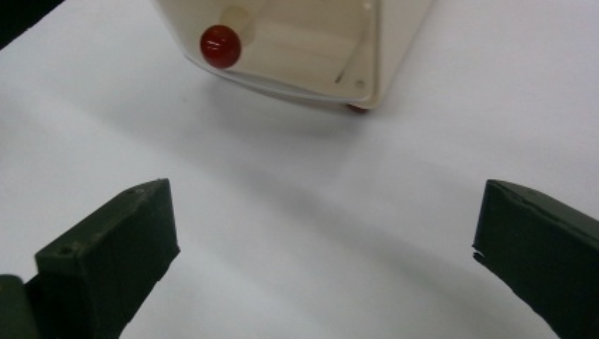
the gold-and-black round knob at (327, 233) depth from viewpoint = Not visible
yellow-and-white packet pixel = No yellow-and-white packet in view
